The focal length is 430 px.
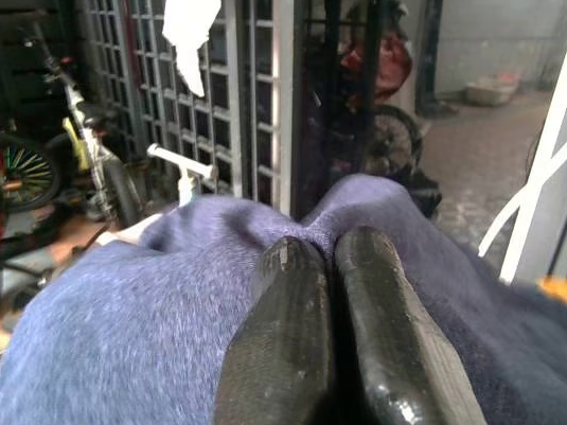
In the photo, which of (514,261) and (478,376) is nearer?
(478,376)

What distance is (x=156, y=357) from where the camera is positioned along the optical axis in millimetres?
96

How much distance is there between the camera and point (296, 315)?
0.208 ft

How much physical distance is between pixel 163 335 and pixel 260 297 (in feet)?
0.127

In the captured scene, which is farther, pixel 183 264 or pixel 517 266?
pixel 517 266

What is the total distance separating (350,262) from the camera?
0.080 m

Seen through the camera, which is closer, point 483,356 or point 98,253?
point 483,356

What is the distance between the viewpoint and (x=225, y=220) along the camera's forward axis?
0.140 m

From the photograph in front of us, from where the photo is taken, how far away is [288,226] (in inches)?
4.71

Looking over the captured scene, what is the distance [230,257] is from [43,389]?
0.184 feet

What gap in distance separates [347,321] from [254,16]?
3.269 feet

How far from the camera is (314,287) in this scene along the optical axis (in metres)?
0.070

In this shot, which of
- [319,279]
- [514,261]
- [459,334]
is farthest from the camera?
[514,261]

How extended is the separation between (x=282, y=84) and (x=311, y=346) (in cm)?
95.4

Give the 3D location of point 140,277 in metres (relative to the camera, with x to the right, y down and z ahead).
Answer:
(-0.039, 0.018, 0.117)

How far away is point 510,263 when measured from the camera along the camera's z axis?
0.625 meters

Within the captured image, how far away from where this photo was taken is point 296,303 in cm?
6.6

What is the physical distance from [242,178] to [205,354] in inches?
38.48

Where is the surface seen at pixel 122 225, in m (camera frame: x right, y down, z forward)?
(-0.520, 0.041, 1.400)

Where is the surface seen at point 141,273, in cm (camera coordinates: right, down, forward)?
(-3.9, 1.7, 11.8)

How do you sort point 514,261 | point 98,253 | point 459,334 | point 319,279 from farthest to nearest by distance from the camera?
point 514,261
point 98,253
point 459,334
point 319,279

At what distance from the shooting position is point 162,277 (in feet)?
0.370
